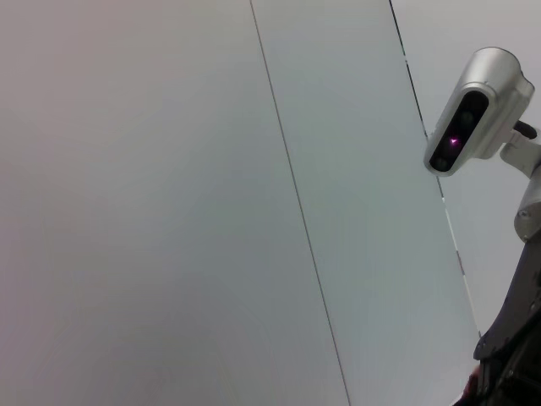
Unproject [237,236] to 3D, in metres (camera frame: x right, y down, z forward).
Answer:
(-0.031, 0.035, 0.575)

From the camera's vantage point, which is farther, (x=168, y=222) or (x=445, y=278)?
(x=445, y=278)

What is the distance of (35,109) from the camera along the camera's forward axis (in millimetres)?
446

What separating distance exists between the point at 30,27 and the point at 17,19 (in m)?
0.012

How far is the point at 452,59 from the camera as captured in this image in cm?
84.4

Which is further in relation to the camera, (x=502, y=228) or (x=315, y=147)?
(x=502, y=228)

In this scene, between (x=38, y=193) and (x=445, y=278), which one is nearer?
(x=38, y=193)

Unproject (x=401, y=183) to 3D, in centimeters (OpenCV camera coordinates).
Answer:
(22.0, -3.6, 83.4)

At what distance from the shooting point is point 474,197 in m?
0.899

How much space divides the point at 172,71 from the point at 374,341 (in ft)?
1.467

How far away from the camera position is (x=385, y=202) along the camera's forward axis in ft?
2.608

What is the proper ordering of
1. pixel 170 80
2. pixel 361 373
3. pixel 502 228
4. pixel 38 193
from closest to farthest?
pixel 38 193
pixel 170 80
pixel 361 373
pixel 502 228

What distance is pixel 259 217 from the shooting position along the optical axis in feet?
1.979

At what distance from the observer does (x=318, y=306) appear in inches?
25.44

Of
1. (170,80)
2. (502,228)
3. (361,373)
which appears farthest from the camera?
(502,228)

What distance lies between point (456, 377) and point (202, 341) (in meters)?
0.513

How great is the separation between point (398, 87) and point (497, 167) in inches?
8.40

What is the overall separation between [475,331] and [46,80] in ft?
2.620

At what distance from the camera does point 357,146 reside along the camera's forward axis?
0.765 m

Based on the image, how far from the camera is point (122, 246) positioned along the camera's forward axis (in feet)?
1.568

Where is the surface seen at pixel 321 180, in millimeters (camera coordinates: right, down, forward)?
(77, -33, 696)

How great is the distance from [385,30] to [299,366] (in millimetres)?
572

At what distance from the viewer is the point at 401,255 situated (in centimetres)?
80.4
